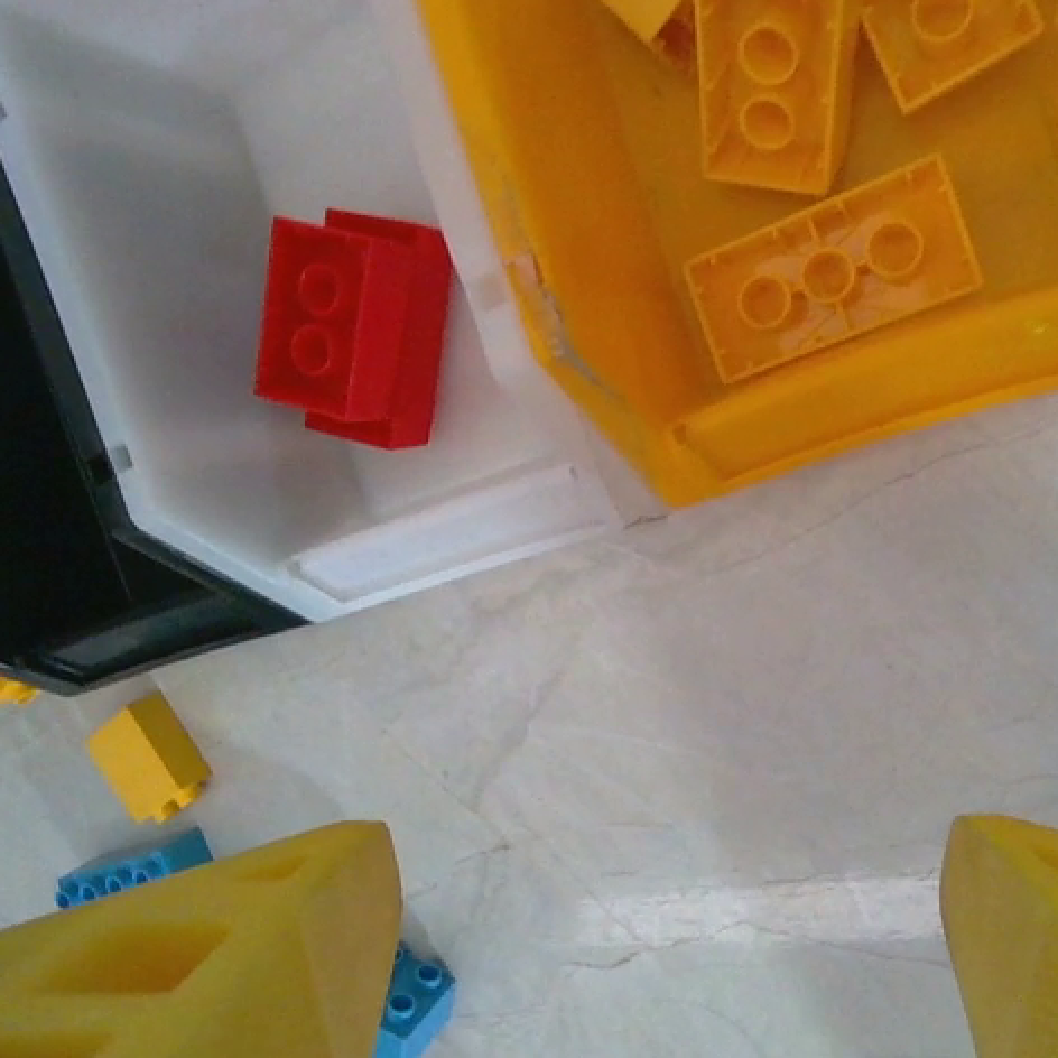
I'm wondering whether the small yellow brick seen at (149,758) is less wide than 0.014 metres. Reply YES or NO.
NO
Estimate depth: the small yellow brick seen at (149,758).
32.7 centimetres
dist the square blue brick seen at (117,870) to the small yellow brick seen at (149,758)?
5.2 centimetres
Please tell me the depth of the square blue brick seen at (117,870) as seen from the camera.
33.9 centimetres
